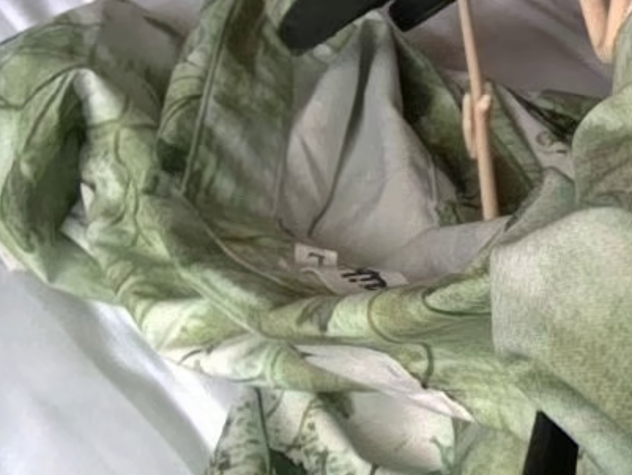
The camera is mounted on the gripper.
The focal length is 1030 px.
please estimate depth for the surface at [267, 5]
1. 37.1 centimeters
2. 71.2 centimeters
=> 1
What depth would a depth sensor at the camera report for the surface at [522, 71]?
1. 46.6 centimeters
2. 32.3 centimeters
3. 67.4 centimeters
4. 22.3 centimeters
=> 1
In this image, is the surface at [527, 5] over 30 centimeters away from the camera?
1. No
2. Yes
=> 2
How far into the scene is the surface at [29, 231], counting from the camera?
1. 19.4 centimeters
2. 11.1 centimeters
3. 34.0 centimeters
=> 3
Check whether the distance from the camera to the surface at [232, 258] exceeds 50 centimeters.
1. Yes
2. No
=> 2
Say the depth of the surface at [290, 51].
1. 15.9 centimeters
2. 23.8 centimeters
3. 35.6 centimeters
=> 3
Quick one: depth of the surface at [153, 224]?
1. 11.0 centimeters
2. 18.5 centimeters
3. 31.1 centimeters
=> 3
